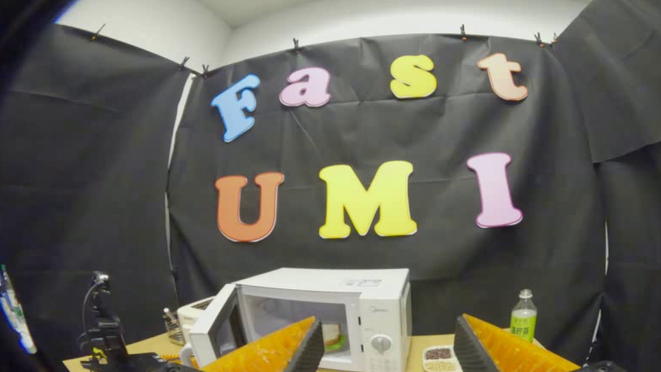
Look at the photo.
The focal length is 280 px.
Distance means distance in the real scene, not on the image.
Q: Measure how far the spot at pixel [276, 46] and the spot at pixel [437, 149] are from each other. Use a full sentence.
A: The direct distance between the spot at pixel [276, 46] and the spot at pixel [437, 149] works out to 1.156 meters.
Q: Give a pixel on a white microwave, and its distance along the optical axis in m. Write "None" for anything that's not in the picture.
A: [352, 310], 0.516 meters
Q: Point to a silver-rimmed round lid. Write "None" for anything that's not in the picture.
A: None
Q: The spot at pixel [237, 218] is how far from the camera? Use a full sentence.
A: Measured from the camera, the spot at pixel [237, 218] is 1.092 meters away.
